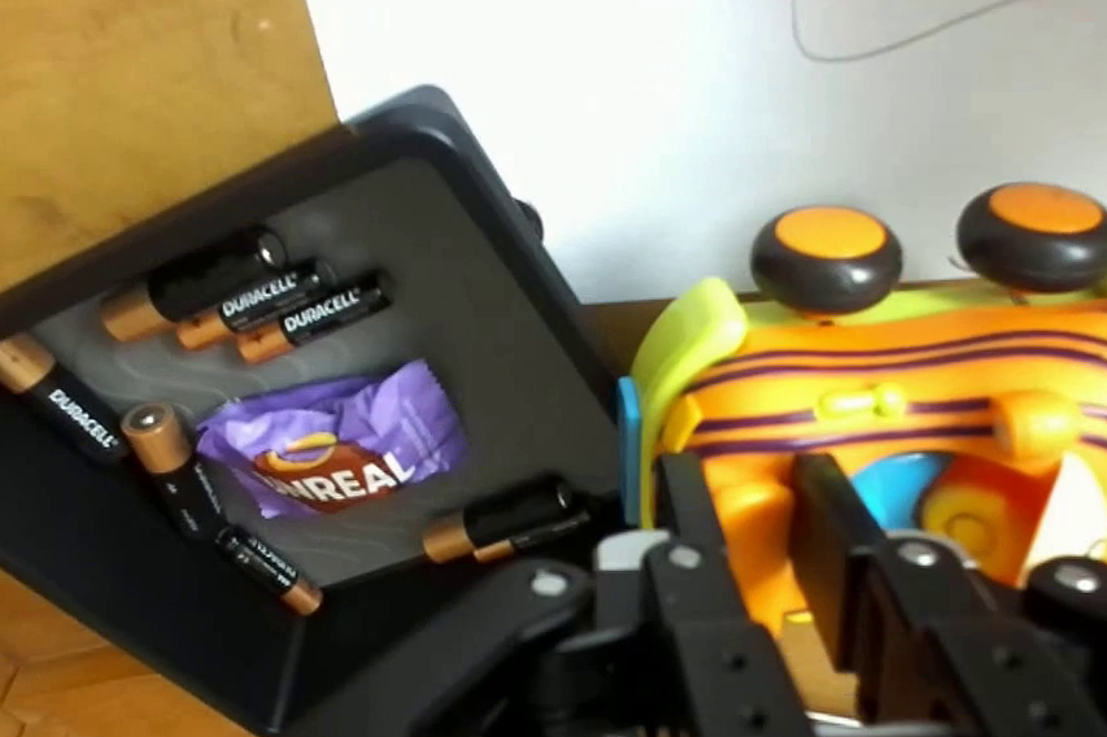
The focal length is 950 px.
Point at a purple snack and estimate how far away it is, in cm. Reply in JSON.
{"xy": [325, 443], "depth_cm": 25.8}
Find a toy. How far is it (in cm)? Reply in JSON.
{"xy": [1011, 397], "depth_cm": 16.2}
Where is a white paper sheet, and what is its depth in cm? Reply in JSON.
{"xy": [706, 77], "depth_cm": 21.3}
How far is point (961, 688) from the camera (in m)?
0.094
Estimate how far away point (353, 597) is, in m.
0.331
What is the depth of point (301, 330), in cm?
24.1
